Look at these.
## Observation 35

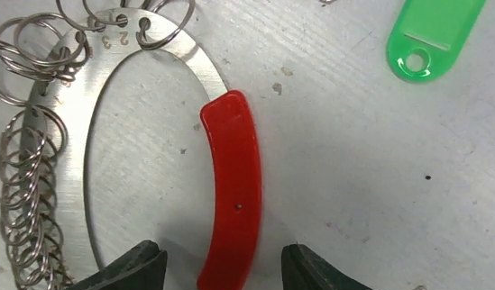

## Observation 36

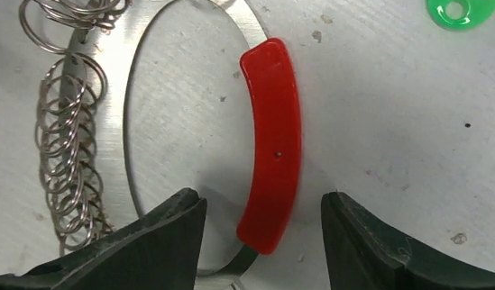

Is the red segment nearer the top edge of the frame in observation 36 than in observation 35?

Yes.

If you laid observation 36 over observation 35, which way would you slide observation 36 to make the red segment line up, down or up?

Down.

